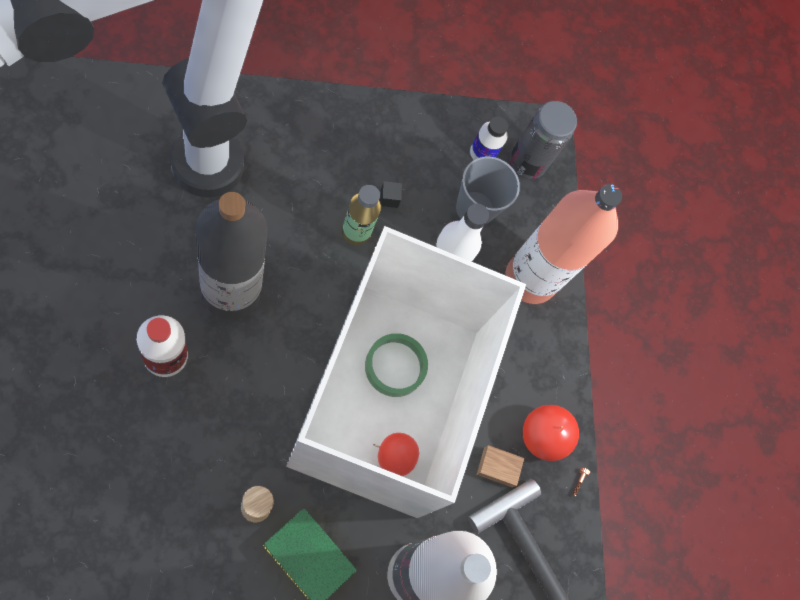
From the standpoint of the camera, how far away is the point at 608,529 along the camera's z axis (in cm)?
209.3

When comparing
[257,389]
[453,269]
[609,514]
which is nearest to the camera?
[453,269]

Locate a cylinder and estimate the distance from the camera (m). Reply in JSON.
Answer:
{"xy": [257, 504], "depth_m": 1.147}

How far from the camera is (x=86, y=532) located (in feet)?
3.846

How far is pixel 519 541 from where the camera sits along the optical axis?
125.3 cm

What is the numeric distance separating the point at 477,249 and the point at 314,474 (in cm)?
38.6

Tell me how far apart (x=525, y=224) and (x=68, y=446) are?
766mm

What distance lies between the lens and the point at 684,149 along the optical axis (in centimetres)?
247.6

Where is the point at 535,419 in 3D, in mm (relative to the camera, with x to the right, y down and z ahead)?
(195, 172, 1272)

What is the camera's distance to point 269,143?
140.0 centimetres

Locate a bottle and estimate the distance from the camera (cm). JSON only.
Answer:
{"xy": [443, 569], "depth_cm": 98.1}

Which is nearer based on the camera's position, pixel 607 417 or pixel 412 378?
pixel 412 378

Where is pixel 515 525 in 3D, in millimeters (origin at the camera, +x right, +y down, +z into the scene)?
(164, 320, 1255)

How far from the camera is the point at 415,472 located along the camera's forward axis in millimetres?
1275

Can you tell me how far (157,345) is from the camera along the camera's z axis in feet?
3.775

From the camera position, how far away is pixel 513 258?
4.518ft

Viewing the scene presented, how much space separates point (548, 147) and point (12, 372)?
2.764 feet

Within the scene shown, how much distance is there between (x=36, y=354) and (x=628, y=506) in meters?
1.439

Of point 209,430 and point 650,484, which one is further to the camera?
point 650,484
